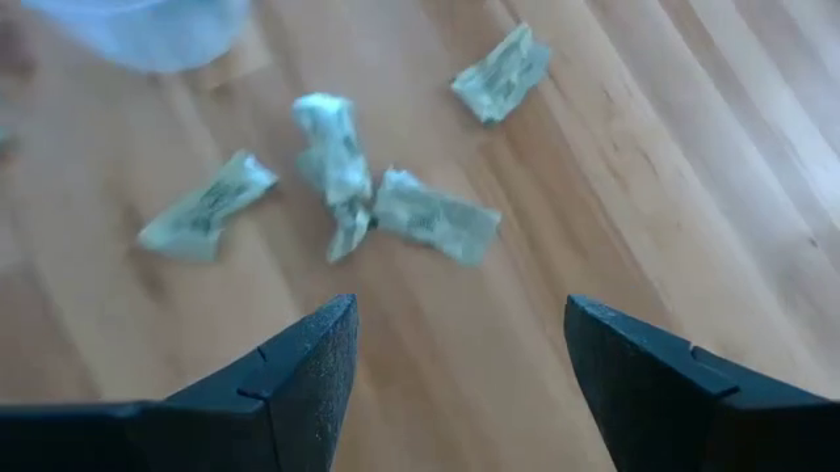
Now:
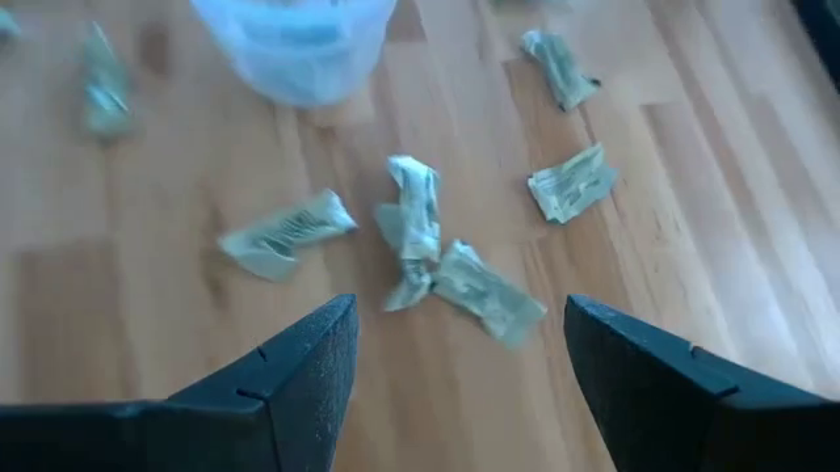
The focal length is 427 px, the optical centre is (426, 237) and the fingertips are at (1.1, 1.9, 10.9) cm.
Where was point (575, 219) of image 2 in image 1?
[513, 111]
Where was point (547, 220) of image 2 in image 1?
[483, 122]
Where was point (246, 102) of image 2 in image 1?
[125, 81]
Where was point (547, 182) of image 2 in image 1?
[474, 82]
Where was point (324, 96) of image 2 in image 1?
[209, 52]
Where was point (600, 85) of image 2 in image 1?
out of view
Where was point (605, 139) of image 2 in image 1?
[531, 16]
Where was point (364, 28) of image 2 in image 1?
out of view
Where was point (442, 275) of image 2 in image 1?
[381, 210]
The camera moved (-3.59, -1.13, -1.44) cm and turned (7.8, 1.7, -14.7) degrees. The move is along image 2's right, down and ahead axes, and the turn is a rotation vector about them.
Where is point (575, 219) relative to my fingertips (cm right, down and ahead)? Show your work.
Match in image 1: (513, 111)
Lens distortion: small
Without the rotation = (513, 111) rotated by (-7.8, -1.7, 14.7) degrees = (519, 196)
Parallax in x = 519 - 575 = -56 px
Pixels from centre = 519 - 426 = 93 px
Depth = (focal length × move right - pixels from centre × move ahead) / parallax = (427 × (-3.59) - 93 × (-1.44)) / (-56) = (-1532.93 - (-133.92)) / (-56) = -1399.01 / (-56) = 25.0 cm
Right of the camera = (x - centre x) × depth / focal length = (575 - 426) × 25.0 / 427 = 8.7 cm
Down from the camera = (y - centre y) × depth / focal length = (219 - 237) × 25.0 / 427 = -1.1 cm
Offset = (right, down, depth) - fingertips = (8.7, -1.1, 25.0) - (1.1, 1.9, 10.9) = (7.6, -3.0, 14.1) cm
Between the fingers? no
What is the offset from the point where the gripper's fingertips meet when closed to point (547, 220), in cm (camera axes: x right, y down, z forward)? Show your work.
Match in image 1: (483, 122)
Lens distortion: small
Without the rotation = (483, 122) rotated by (-7.8, -1.7, 14.7) degrees = (488, 198)
Parallax in x = 488 - 547 = -59 px
Pixels from centre = 488 - 426 = 62 px
Depth = (focal length × move right - pixels from centre × move ahead) / parallax = (427 × (-3.59) - 62 × (-1.44)) / (-59) = (-1532.93 - (-89.28)) / (-59) = -1443.65 / (-59) = 24.5 cm
Right of the camera = (x - centre x) × depth / focal length = (547 - 426) × 24.5 / 427 = 6.9 cm
Down from the camera = (y - centre y) × depth / focal length = (220 - 237) × 24.5 / 427 = -1.0 cm
Offset = (right, down, depth) - fingertips = (6.9, -1.0, 24.5) - (1.1, 1.9, 10.9) = (5.8, -2.9, 13.6) cm
Between the fingers? no
